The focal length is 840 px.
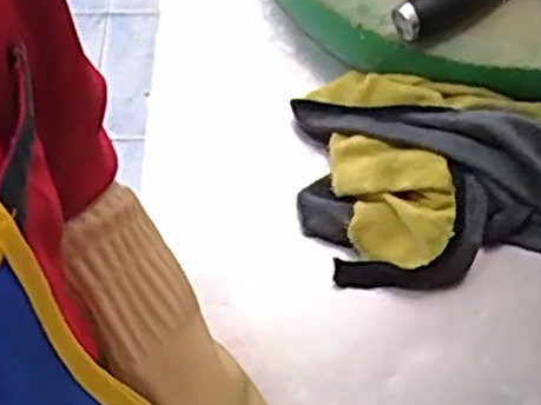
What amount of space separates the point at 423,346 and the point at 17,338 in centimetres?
36.2

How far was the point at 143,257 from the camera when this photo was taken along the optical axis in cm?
42.7

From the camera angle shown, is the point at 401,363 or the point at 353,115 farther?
the point at 353,115

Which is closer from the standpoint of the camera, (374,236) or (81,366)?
(81,366)

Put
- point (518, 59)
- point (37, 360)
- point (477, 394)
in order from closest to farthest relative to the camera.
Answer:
point (37, 360)
point (477, 394)
point (518, 59)

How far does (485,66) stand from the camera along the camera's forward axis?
598 mm

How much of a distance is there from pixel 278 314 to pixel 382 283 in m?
0.074

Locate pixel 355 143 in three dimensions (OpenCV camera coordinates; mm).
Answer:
(60, -42, 597)

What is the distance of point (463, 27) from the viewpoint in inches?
23.66

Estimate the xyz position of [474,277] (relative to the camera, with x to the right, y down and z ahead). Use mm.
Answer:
(142, 52, 582)

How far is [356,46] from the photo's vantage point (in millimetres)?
636

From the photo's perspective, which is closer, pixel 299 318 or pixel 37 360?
pixel 37 360

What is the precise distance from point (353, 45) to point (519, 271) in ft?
0.685

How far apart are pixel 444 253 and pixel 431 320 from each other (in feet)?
0.151

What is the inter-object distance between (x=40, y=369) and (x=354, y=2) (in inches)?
17.37

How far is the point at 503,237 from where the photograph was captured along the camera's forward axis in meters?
0.577

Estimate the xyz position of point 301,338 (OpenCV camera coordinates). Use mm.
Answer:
(21, 92, 570)

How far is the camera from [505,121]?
583 millimetres

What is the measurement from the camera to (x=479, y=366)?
54.6 centimetres

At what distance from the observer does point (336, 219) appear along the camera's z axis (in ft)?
1.908

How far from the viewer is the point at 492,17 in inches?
23.72

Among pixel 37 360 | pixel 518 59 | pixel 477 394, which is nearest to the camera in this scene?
pixel 37 360

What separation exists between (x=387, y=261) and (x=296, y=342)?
8.2 cm
